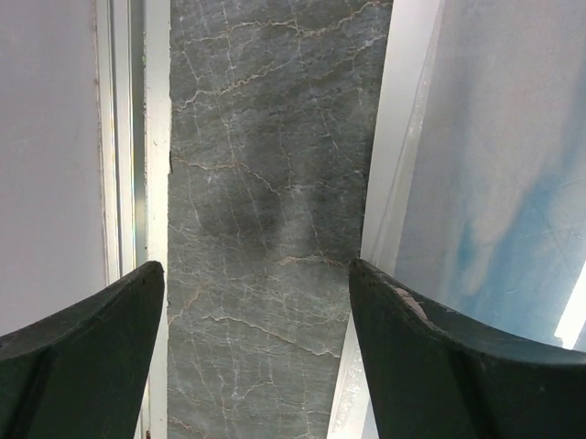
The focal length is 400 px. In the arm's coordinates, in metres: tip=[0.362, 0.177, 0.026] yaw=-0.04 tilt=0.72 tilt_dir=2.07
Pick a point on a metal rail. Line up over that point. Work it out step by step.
Metal rail: pixel (132, 137)
Where the gripper would land: (272, 255)
Error right in the picture ≈ -0.082 m
Error up in the picture ≈ 0.045 m
Picture right, in the arm's axes = (cos(yaw), sin(yaw)) = (cos(-0.04), sin(-0.04)) = (0.999, -0.040)
Picture up, in the arm's axes = (-sin(yaw), cos(yaw)) = (0.040, 0.999)
Move = error right × picture right + error up × picture up = -0.082 × (0.999, -0.040) + 0.045 × (0.040, 0.999) = (-0.080, 0.048) m
New position = tip + move = (0.362, 0.177) + (-0.080, 0.048) = (0.282, 0.225) m
Length of the move = √((-0.080)² + 0.048²) = 0.093 m
Lined up before the move (within 0.02 m)? 0.093 ≥ 0.02, so no
